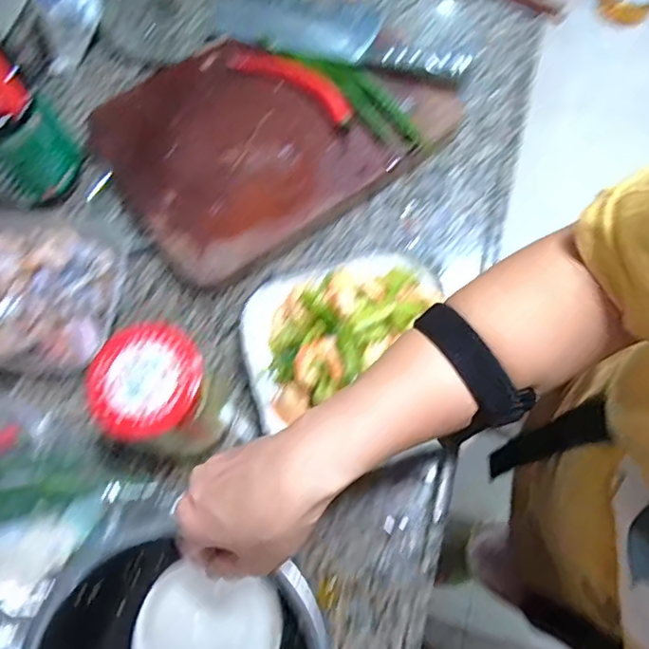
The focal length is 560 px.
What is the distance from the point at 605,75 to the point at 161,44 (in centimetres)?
187.0

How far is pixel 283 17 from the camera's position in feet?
2.318

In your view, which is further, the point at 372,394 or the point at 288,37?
the point at 288,37

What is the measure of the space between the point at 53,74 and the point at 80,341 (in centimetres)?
36.2

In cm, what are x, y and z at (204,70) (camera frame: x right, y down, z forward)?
(-13.9, -29.3, 64.2)

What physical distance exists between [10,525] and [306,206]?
0.411 meters

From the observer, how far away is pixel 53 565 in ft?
1.530

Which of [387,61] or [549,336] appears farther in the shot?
[387,61]

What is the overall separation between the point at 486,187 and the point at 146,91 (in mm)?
397

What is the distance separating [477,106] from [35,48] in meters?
0.530

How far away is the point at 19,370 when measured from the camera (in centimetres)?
51.6

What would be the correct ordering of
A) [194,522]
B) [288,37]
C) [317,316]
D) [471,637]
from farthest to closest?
[471,637] > [288,37] > [317,316] > [194,522]

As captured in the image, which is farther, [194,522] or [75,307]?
[75,307]

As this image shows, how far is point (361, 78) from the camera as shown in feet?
2.005

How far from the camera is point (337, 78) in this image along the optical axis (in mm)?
617

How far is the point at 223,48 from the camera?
645 mm

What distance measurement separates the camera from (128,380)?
0.408 m

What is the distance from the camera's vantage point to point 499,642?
3.610 ft

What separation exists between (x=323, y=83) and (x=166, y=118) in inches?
7.06

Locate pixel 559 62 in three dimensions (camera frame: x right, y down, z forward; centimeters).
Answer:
(85.0, -95.0, 201.4)

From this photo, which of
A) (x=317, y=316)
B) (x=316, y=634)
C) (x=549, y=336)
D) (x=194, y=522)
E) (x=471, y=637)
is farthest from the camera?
(x=471, y=637)

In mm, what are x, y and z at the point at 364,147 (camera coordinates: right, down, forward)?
(43, -189, 596)

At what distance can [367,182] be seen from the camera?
0.596 metres
